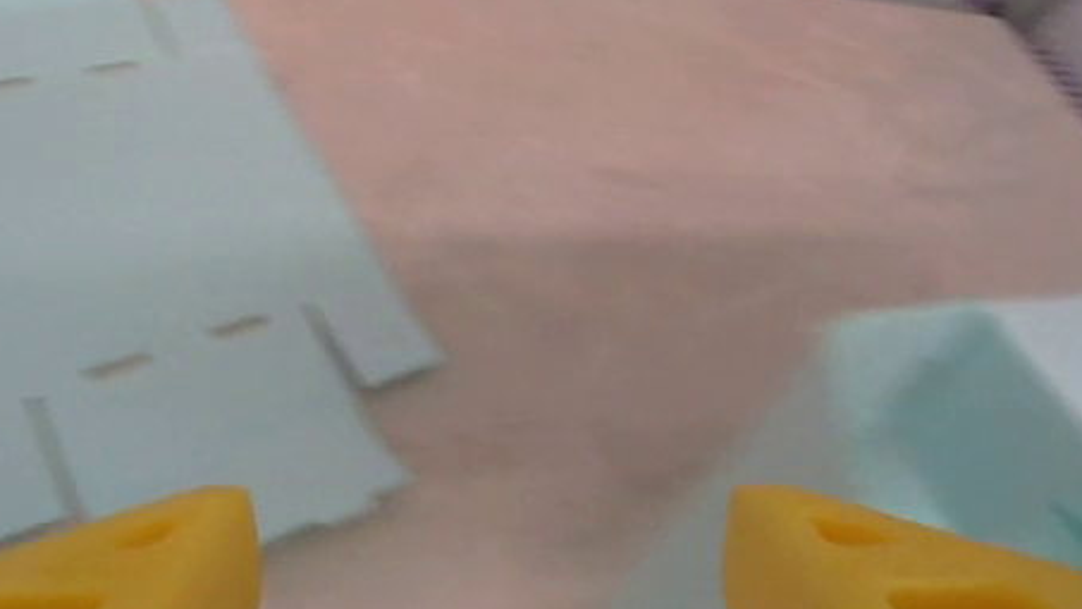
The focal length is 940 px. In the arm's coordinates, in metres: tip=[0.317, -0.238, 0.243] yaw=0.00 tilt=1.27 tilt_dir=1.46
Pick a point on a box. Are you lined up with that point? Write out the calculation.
Box: at (1035, 404)
Spot straight below the gripper: below the image
Error right in the image ≈ 0.126 m
Error up in the image ≈ 0.058 m
Image right, in the arm's axes = (cos(yaw), sin(yaw)) = (cos(0.00), sin(0.00)) = (1.000, 0.000)
Image up, in the arm's axes = (-sin(yaw), cos(yaw)) = (0.000, 1.000)
Move = error right * image right + error up * image up = 0.126 * (1.000, 0.000) + 0.058 * (0.000, 1.000) = (0.126, 0.058) m
Target = tip + move = (0.317, -0.238) + (0.126, 0.058) = (0.443, -0.180) m
Length of the move = sqrt(0.126^2 + 0.058^2) = 0.139 m
Lined up (within 0.02 m)? 0.139 >= 0.02, so no
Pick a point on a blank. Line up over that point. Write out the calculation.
Blank: at (17, 251)
Spot straight below the gripper: below the image
Error right in the image ≈ -0.107 m
Error up in the image ≈ 0.188 m
Image right, in the arm's axes = (cos(yaw), sin(yaw)) = (cos(0.00), sin(0.00)) = (1.000, 0.000)
Image up, in the arm's axes = (-sin(yaw), cos(yaw)) = (0.000, 1.000)
Move = error right * image right + error up * image up = -0.107 * (1.000, 0.000) + 0.188 * (0.000, 1.000) = (-0.107, 0.188) m
Target = tip + move = (0.317, -0.238) + (-0.107, 0.188) = (0.210, -0.050) m
Length of the move = sqrt((-0.107)^2 + 0.188^2) = 0.216 m
Lined up already (within 0.02 m)? 0.216 >= 0.02, so no
